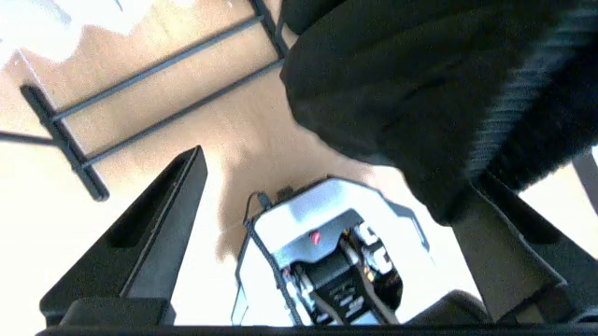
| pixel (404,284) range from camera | 87.8 centimeters |
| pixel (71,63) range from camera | 94.5 centimeters |
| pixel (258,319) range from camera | 79.2 centimeters |
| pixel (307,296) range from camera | 84.8 centimeters |
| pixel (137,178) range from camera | 97.2 centimeters |
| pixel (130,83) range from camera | 96.6 centimeters |
